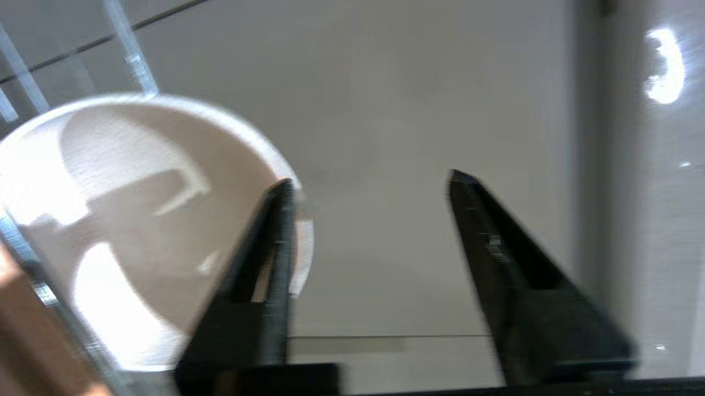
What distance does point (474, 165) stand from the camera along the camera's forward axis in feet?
0.804
